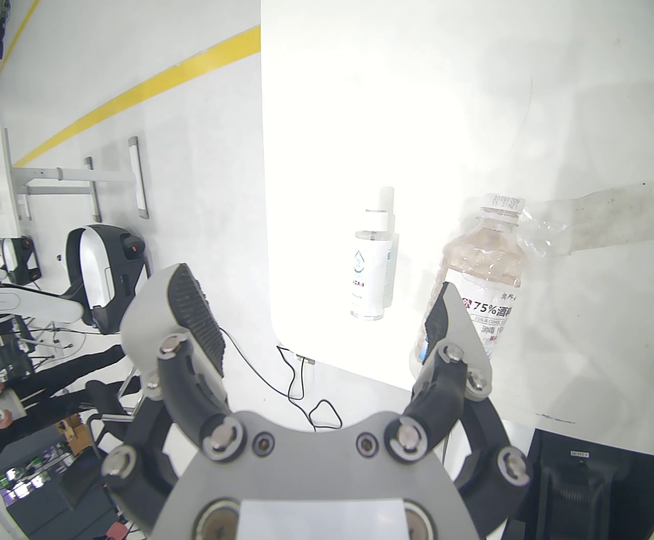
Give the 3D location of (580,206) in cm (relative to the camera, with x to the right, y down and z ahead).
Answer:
(21.9, -5.5, 18.8)

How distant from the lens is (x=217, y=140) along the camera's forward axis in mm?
1146

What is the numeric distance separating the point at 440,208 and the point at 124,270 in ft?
6.069

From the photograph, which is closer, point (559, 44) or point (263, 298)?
point (559, 44)

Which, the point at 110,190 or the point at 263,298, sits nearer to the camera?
the point at 263,298

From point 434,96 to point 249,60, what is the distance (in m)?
1.140

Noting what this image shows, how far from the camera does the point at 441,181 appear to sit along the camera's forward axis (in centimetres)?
23.4

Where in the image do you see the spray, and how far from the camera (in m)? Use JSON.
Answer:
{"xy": [368, 271], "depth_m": 0.252}

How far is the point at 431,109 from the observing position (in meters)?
0.223

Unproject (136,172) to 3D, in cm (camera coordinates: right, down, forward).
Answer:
(-111.8, -61.3, 144.5)

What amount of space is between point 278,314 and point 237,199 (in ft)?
3.111

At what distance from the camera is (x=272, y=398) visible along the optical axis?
52.90 inches

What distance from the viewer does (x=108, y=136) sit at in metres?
1.556

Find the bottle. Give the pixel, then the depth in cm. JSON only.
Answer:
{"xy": [482, 266], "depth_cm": 18.8}

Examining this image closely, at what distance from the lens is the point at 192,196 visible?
129.4 centimetres

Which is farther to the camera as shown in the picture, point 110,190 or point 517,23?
point 110,190

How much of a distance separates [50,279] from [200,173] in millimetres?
3039

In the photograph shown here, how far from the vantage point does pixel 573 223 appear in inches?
7.62

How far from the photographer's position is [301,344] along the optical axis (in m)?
0.367
